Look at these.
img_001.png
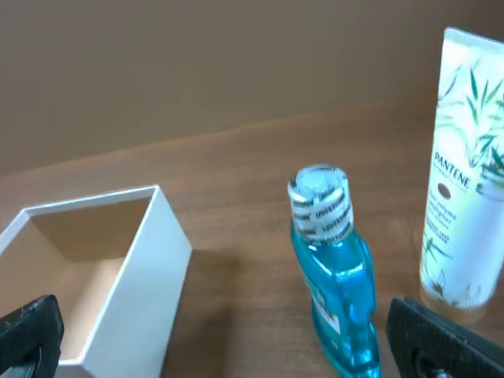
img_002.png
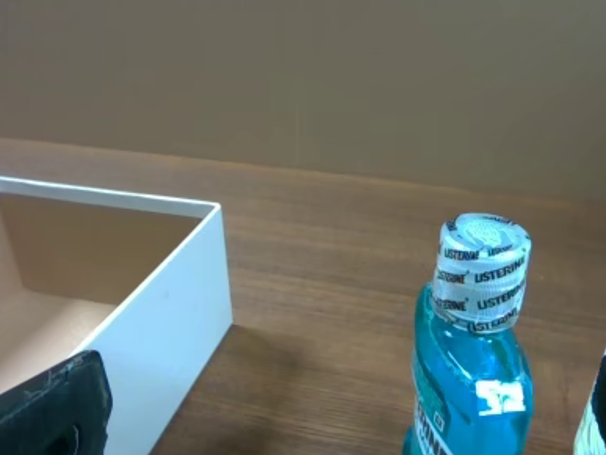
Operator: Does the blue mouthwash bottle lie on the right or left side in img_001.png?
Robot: Right
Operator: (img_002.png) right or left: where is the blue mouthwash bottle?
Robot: Right
